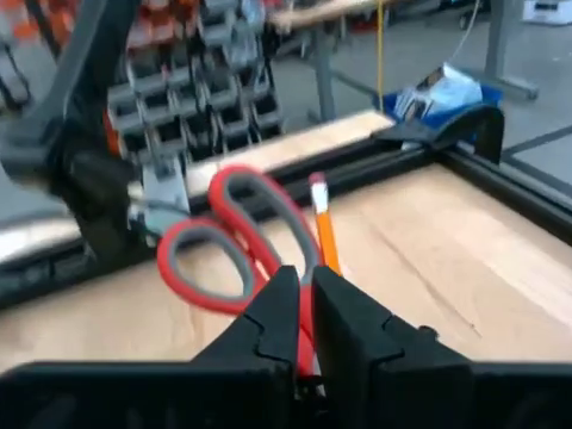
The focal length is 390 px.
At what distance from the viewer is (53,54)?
1835 mm

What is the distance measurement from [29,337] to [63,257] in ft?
0.289

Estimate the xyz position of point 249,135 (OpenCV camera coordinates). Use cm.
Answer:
(-19.3, -41.3, 201.2)

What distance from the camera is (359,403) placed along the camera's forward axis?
67 mm

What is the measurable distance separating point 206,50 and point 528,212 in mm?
1704

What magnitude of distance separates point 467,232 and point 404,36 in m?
3.827

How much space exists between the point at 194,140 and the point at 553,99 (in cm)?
203.2

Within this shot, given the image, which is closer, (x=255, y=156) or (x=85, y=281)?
(x=85, y=281)

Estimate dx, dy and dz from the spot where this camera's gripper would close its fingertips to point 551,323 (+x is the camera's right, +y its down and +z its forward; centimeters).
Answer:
(16.8, 5.2, 15.0)

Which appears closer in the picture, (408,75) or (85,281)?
(85,281)

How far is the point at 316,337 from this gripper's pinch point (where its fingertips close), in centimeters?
1.9

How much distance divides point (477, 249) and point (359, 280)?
10.0cm

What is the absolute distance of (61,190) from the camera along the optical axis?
31.8 centimetres

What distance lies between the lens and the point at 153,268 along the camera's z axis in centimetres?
37.5

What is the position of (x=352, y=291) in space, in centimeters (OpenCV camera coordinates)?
(1.5, 1.7, 8.7)

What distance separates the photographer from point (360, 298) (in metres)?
0.083

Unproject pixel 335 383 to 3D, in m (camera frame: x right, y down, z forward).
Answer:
(0.010, 0.035, 0.080)

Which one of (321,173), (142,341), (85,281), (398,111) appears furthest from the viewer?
(398,111)

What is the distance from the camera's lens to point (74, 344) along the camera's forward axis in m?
0.312

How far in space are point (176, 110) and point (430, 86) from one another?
1.305m

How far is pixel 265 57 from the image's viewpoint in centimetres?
184.6

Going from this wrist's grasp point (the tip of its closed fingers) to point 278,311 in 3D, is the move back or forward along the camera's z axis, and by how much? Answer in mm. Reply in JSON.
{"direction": "back", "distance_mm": 34}

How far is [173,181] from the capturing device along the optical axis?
0.466 m

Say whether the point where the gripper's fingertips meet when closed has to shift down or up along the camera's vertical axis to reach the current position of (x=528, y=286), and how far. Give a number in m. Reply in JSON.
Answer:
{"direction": "down", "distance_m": 0.033}

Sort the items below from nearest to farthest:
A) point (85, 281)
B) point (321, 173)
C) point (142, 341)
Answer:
point (142, 341) < point (85, 281) < point (321, 173)

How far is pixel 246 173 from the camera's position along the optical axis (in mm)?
179

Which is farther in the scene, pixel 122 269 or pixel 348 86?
pixel 348 86
